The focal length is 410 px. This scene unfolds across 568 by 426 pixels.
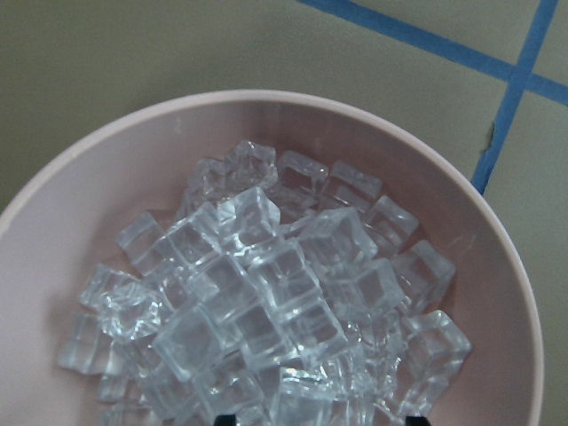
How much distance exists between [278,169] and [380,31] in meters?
0.108

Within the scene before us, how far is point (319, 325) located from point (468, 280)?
6.3 centimetres

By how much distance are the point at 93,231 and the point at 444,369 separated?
164mm

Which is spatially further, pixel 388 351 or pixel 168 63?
pixel 168 63

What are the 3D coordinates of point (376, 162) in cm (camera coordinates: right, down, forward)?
(3.6, -1.9, 16.1)

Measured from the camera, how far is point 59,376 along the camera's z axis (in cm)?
17.9

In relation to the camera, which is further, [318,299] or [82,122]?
[82,122]

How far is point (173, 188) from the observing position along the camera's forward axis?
0.188m

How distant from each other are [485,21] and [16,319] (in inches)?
10.61

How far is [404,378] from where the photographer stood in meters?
0.183

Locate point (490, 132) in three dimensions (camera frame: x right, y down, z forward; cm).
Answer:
(11.7, -4.5, 23.4)

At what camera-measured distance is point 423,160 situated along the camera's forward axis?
13.7 cm

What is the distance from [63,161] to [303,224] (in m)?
0.094

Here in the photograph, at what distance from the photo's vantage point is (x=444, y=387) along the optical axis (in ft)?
0.598

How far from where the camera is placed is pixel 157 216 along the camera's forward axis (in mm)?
195

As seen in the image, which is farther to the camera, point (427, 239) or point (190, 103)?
point (427, 239)

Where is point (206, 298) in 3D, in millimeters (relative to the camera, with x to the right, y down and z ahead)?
(-33, 37, 172)

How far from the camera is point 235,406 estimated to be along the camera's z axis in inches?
6.80

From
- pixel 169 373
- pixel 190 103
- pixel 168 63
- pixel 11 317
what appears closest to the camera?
pixel 190 103

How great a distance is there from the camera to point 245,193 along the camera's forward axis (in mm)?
178

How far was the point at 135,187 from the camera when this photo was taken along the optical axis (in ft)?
0.574

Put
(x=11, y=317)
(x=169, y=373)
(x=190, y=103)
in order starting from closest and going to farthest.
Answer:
1. (x=190, y=103)
2. (x=11, y=317)
3. (x=169, y=373)

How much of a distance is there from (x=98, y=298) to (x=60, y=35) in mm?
142
